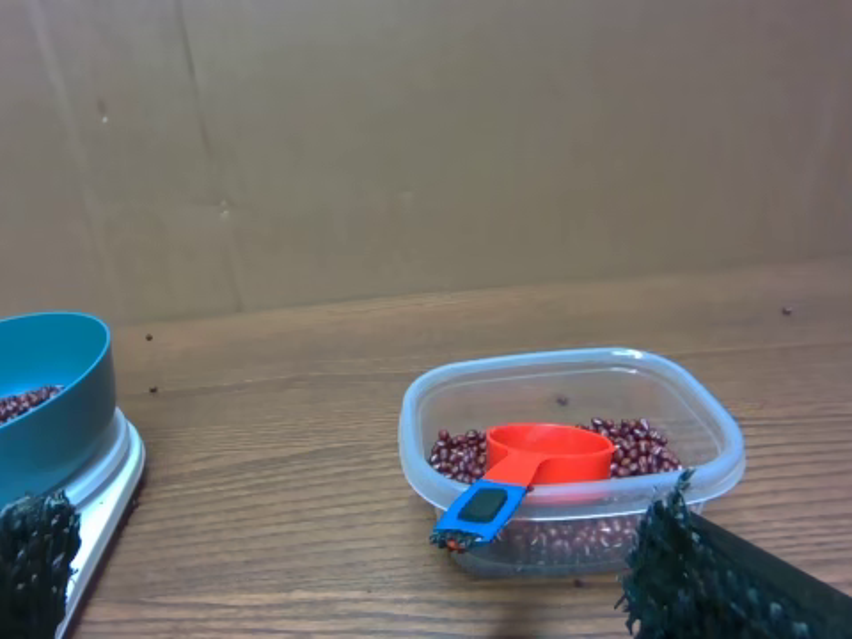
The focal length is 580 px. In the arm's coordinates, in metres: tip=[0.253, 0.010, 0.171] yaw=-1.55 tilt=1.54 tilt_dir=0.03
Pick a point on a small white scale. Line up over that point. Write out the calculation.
Small white scale: pixel (100, 487)
Spot straight below the gripper: below the image
Gap right in the image ≈ -0.182 m
Gap up in the image ≈ 0.198 m
Image right, in the arm's axes = (cos(yaw), sin(yaw)) = (cos(-1.55), sin(-1.55)) = (0.021, -1.000)
Image up, in the arm's axes = (-sin(yaw), cos(yaw)) = (1.000, 0.021)
Move = gap right · image right + gap up · image up = -0.182 · (0.021, -1.000) + 0.198 · (1.000, 0.021) = (0.194, 0.186) m
Target = tip + move = (0.253, 0.010) + (0.194, 0.186) = (0.447, 0.196) m
Distance to move = √(0.194² + 0.186²) = 0.269 m
Lined up to begin with (within 0.02 m)? 0.269 ≥ 0.02, so no
